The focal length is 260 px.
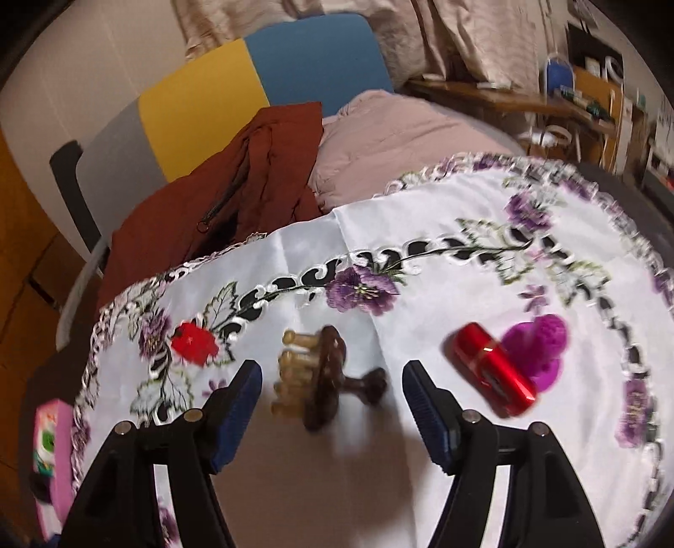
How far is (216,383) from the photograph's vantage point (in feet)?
0.616

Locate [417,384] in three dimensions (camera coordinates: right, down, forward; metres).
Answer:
(0.034, 0.035, 0.093)

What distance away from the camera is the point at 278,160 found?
0.423 meters

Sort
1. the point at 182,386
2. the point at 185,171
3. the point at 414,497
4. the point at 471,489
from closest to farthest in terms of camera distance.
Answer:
the point at 471,489 < the point at 414,497 < the point at 182,386 < the point at 185,171

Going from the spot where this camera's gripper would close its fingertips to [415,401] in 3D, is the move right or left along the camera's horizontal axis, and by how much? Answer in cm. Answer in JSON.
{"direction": "right", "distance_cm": 3.2}

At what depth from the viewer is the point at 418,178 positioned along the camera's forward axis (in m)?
0.347

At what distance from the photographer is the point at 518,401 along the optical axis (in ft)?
0.376

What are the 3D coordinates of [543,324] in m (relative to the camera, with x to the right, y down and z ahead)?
(0.128, 0.018, 0.117)

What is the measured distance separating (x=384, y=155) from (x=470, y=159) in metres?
0.142

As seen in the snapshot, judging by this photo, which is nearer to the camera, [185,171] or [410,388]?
[410,388]

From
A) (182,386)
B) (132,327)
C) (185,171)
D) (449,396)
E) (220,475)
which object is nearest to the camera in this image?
(449,396)

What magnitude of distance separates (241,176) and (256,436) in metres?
0.511

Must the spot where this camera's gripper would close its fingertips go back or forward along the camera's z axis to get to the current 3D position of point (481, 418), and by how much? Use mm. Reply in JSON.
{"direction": "back", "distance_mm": 61}

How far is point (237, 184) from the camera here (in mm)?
494

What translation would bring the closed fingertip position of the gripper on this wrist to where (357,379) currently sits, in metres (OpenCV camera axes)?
(0.016, 0.019, 0.033)

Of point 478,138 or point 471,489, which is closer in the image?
point 471,489

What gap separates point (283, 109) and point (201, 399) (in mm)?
571

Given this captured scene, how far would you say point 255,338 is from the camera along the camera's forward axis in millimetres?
208

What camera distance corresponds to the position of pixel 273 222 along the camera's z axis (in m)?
0.442

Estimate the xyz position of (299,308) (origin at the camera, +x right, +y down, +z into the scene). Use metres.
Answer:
(-0.026, 0.012, 0.216)

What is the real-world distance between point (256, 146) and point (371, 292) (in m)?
0.390

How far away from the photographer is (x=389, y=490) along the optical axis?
11.8 centimetres

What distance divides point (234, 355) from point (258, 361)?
0.080 ft

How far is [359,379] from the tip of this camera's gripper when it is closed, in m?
0.041

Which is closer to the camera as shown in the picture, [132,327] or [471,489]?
[471,489]

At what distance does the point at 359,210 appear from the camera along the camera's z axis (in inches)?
10.91

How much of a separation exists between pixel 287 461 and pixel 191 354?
0.401 ft
